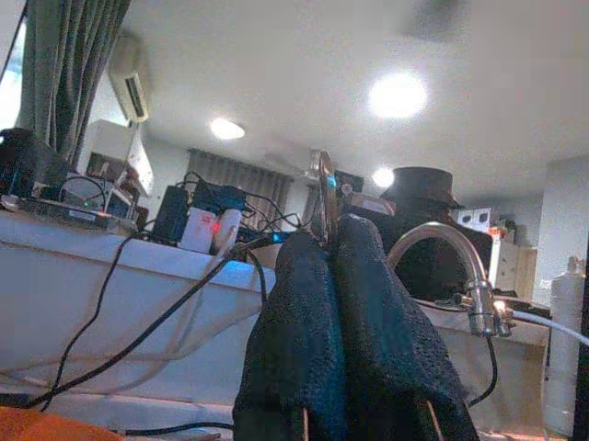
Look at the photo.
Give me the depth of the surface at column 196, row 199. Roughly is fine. Roughly 55 cm.
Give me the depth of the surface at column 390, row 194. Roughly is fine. Roughly 76 cm.
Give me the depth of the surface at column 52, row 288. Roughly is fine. Roughly 43 cm.
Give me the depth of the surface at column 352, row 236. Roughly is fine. Roughly 9 cm.
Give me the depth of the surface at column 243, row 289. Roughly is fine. Roughly 50 cm.
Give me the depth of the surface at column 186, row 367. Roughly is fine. Roughly 48 cm.
